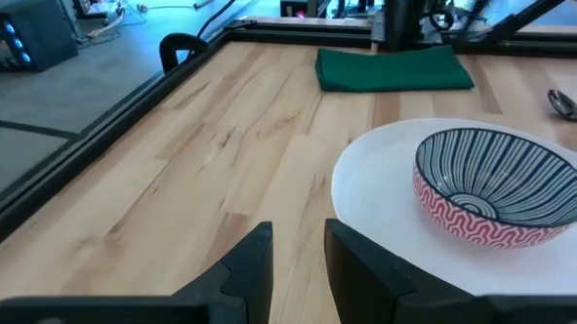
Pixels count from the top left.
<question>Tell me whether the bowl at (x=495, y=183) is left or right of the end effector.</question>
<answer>Right.</answer>
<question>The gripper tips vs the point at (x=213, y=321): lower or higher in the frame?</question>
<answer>Higher.</answer>
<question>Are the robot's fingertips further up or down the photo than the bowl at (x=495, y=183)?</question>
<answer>Down.</answer>
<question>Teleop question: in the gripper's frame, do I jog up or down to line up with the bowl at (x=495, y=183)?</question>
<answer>Down.</answer>
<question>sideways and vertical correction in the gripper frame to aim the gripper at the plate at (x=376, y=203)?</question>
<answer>Right 96 millimeters, down 73 millimeters.</answer>
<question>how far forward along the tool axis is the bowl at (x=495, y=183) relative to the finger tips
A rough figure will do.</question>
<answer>181 millimeters.</answer>
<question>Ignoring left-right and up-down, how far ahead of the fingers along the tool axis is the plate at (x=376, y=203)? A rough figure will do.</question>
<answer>188 millimeters.</answer>
